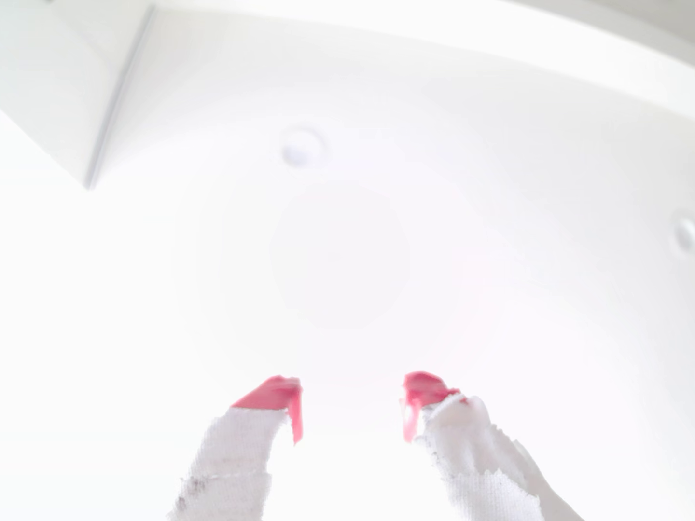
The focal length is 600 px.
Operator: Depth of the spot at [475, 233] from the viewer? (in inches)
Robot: 9.4 in
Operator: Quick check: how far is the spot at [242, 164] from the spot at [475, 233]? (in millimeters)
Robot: 98 mm
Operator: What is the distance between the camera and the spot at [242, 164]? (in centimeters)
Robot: 23.4 cm
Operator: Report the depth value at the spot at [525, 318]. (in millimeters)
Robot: 235 mm
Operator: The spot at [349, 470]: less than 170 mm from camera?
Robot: no
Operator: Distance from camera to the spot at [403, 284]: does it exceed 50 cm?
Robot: no
